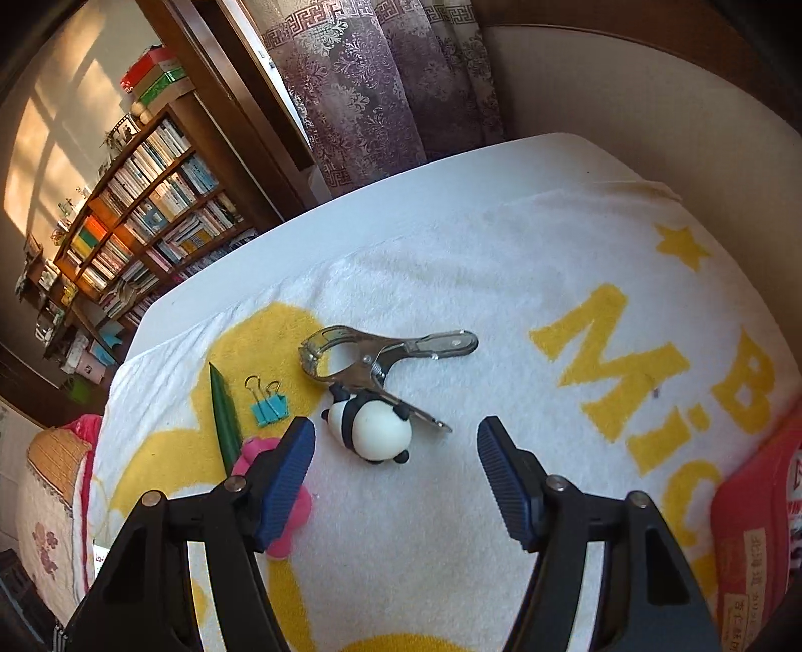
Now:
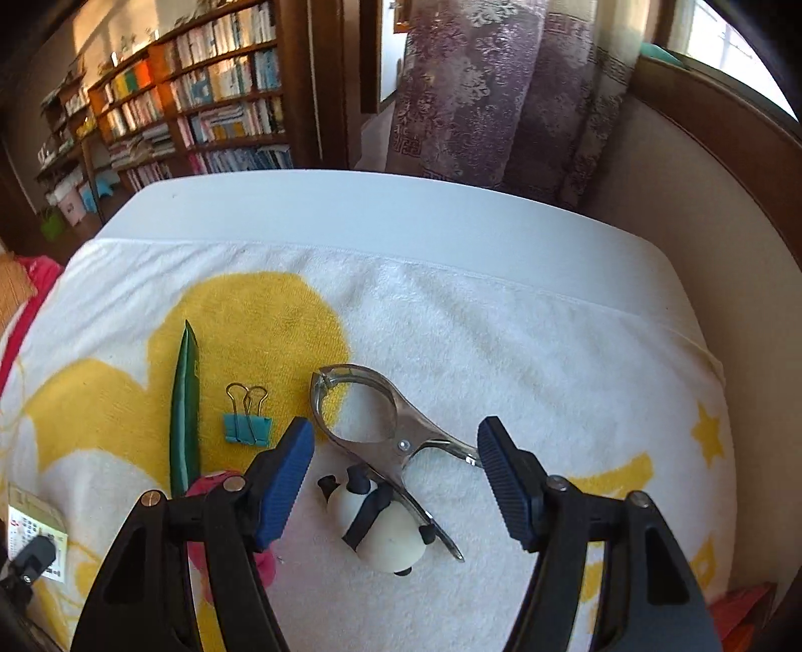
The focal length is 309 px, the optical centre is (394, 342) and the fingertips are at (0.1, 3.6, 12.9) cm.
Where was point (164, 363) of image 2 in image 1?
[206, 405]
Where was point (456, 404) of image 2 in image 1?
[410, 323]
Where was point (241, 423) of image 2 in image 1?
[266, 411]
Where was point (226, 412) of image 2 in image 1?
[254, 410]
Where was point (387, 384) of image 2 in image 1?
[351, 332]
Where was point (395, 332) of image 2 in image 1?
[352, 300]
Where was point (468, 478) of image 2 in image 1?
[437, 369]
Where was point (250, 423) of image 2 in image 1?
[272, 407]
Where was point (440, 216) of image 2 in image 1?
[365, 212]
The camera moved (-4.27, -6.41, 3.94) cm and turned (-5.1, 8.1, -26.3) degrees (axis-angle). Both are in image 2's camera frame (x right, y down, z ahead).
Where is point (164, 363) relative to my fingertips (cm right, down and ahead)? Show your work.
Same point in image 1: (206, 405)
Lens distortion: too large to triangulate
Estimated depth ≈ 16.7 cm
Right of the camera ≈ -15.7 cm
Down from the camera ≈ 1.4 cm
Offset = (right, down, depth) - fingertips = (-15.7, 1.4, 16.7) - (0.1, 3.6, 12.9) = (-15.8, -2.2, 3.8) cm
Is that point where the fingertips would close? no
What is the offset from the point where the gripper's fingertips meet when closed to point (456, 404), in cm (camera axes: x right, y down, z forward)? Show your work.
Same point in image 1: (410, 323)
Lens distortion: small
Without the rotation = (410, 323) rotated by (5.1, -8.1, 26.3) degrees = (381, 295)
Parallax in y = 295 - 404 = -109 px
Pixels from centre = 295 - 342 = -47 px
Depth = (focal length · move down - pixels from centre · move ahead) / parallax = (309 · (-6.41) - (-47) · 3.94) / (-109) = (-1980.69 - (-185.18)) / (-109) = -1795.51 / (-109) = 16.5 cm
Right of the camera ≈ 3.5 cm
Down from the camera ≈ 3.4 cm
Offset = (right, down, depth) - fingertips = (3.5, 3.4, 16.5) - (0.1, 3.6, 12.9) = (3.4, -0.2, 3.6) cm
Is that point where the fingertips would close? no
